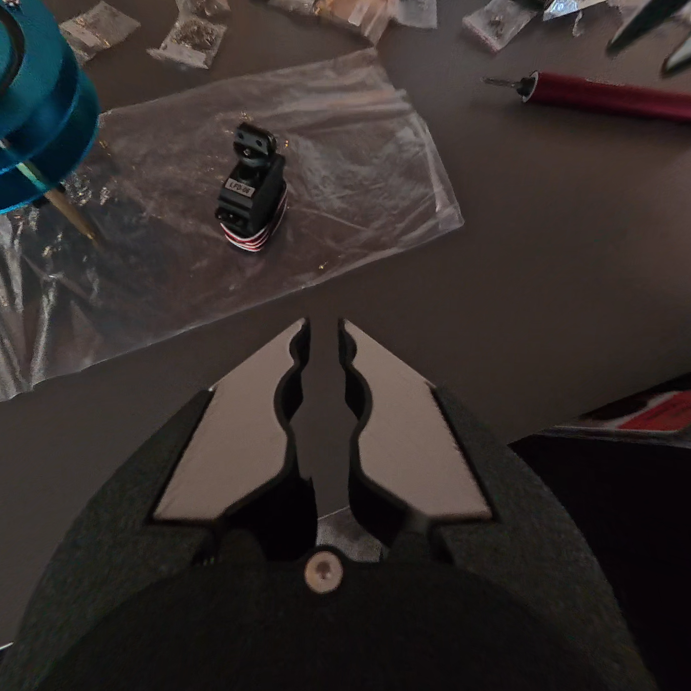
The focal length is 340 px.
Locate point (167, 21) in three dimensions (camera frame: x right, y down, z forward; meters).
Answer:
(-0.142, -0.255, 0.267)

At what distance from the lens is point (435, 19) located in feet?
0.99

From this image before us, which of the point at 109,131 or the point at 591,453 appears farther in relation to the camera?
the point at 109,131

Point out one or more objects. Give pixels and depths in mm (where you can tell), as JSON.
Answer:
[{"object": "flat clear plastic bag", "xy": [362, 171]}, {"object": "small black servo", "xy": [251, 197], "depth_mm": 177}, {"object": "red-handled screwdriver", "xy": [621, 99], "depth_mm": 274}]

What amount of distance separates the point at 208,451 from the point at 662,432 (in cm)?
21.3

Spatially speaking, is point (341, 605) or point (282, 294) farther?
point (282, 294)

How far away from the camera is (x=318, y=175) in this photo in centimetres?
23.7

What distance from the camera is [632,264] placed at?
24.4 centimetres

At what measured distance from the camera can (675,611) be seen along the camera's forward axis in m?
0.14

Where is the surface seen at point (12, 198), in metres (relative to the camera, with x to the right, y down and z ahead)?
(-0.154, -0.067, 0.148)

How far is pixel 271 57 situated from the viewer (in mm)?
267

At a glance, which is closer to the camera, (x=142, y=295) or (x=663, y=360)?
(x=142, y=295)

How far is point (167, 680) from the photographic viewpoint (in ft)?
0.13

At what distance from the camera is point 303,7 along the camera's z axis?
28.3cm

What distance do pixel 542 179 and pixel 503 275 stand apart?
0.09 m

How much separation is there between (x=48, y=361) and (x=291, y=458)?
184 millimetres

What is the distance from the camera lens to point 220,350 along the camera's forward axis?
0.19 m

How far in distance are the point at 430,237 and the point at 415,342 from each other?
7.7cm
